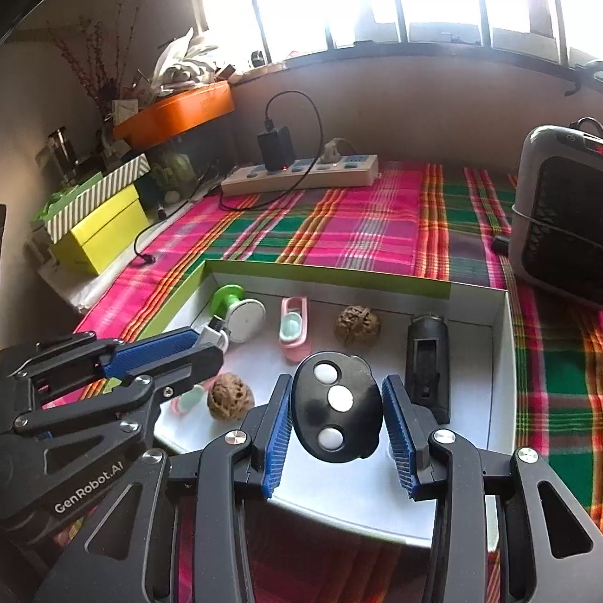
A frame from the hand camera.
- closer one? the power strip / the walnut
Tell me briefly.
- That's the walnut.
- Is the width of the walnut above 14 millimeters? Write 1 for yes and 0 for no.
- 1
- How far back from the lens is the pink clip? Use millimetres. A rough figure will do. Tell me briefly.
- Depth: 179 millimeters.
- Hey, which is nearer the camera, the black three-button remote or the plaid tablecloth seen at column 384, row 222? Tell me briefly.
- Going with the black three-button remote.
